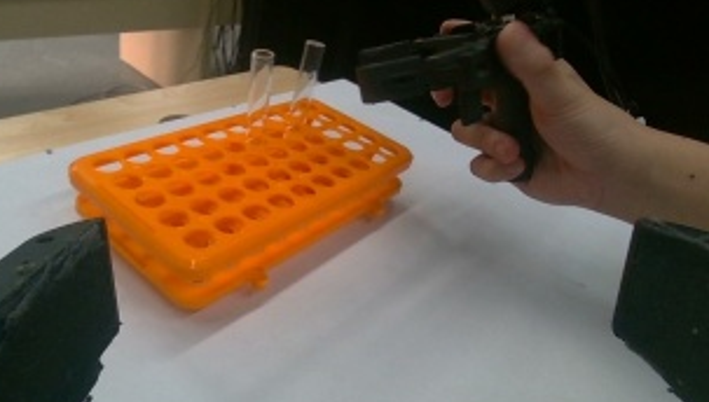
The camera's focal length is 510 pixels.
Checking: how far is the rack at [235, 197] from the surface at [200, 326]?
8.6 cm
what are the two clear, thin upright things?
they're glass-like test tubes.
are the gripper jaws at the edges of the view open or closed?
open, wide apart
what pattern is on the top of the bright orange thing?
rows of round holes
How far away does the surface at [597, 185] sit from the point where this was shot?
Depth: 35.2 cm.
